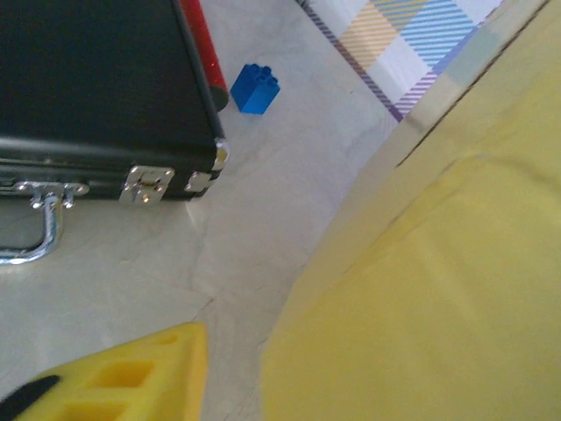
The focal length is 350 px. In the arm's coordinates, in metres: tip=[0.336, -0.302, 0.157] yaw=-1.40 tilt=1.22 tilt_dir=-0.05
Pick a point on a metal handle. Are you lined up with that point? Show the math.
Metal handle: at (18, 253)
Going straight down, the gripper lands at: (145, 420)
Error right in the picture ≈ -0.088 m
Error up in the picture ≈ 0.069 m
Picture right, in the arm's axes = (cos(yaw), sin(yaw)) = (cos(-1.40), sin(-1.40)) = (0.170, -0.985)
Picture up, in the arm's axes = (-sin(yaw), cos(yaw)) = (0.985, 0.170)
Move = error right × picture right + error up × picture up = -0.088 × (0.170, -0.985) + 0.069 × (0.985, 0.170) = (0.053, 0.098) m
New position = tip + move = (0.336, -0.302) + (0.053, 0.098) = (0.389, -0.204) m
Length of the move = √(0.053² + 0.098²) = 0.111 m
Lined up (within 0.02 m)? 0.111 ≥ 0.02, so no
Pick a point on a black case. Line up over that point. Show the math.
Black case: at (103, 88)
Going straight down, the gripper lands at: (145, 420)
Error right in the picture ≈ -0.081 m
Error up in the picture ≈ 0.151 m
Picture right, in the arm's axes = (cos(yaw), sin(yaw)) = (cos(-1.40), sin(-1.40)) = (0.170, -0.985)
Picture up, in the arm's axes = (-sin(yaw), cos(yaw)) = (0.985, 0.170)
Move = error right × picture right + error up × picture up = -0.081 × (0.170, -0.985) + 0.151 × (0.985, 0.170) = (0.135, 0.105) m
New position = tip + move = (0.336, -0.302) + (0.135, 0.105) = (0.471, -0.197) m
Length of the move = √(0.135² + 0.105²) = 0.171 m
Already lined up (within 0.02 m)? 0.171 ≥ 0.02, so no
